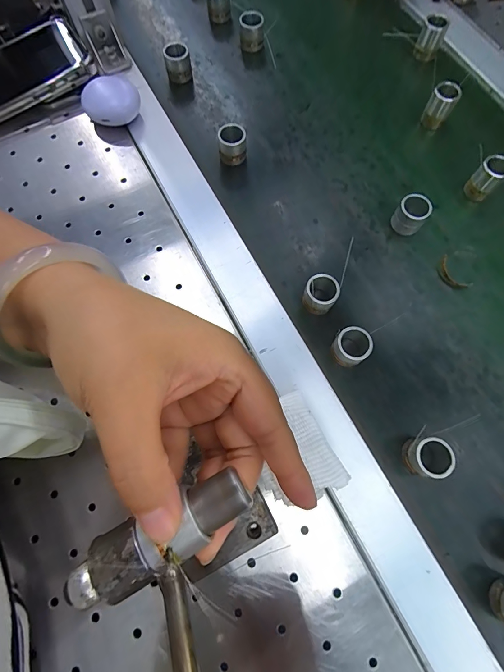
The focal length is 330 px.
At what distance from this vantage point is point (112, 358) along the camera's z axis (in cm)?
12.8

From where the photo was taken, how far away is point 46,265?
15.5 cm

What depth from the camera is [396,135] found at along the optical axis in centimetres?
32.7

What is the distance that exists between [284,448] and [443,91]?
0.35 m

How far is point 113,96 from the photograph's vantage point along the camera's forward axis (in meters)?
0.31

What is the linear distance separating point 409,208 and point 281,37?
0.25 m

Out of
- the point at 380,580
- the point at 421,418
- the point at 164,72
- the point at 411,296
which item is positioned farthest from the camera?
the point at 164,72

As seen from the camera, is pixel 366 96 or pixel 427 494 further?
pixel 366 96

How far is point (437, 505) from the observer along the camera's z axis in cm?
22.2

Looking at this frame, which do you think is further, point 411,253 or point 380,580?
point 411,253

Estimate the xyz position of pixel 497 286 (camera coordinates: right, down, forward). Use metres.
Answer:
(0.203, -0.041, 0.270)

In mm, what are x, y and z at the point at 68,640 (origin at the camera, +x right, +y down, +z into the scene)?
(-111, 185, 198)

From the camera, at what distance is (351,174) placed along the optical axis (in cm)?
31.0

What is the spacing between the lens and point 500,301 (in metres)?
0.27

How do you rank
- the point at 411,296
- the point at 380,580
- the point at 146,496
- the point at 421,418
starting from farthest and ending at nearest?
the point at 411,296, the point at 421,418, the point at 380,580, the point at 146,496

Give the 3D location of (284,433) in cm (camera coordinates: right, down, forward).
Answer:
(1.5, 4.6, 15.4)

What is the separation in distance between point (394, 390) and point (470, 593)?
0.13 metres

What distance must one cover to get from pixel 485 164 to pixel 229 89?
0.25 m

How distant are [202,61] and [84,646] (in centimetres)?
49.9

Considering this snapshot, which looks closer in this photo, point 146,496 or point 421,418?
point 146,496

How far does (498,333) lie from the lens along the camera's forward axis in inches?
10.24

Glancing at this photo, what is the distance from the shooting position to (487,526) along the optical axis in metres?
0.22

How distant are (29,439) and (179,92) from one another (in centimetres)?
35.4
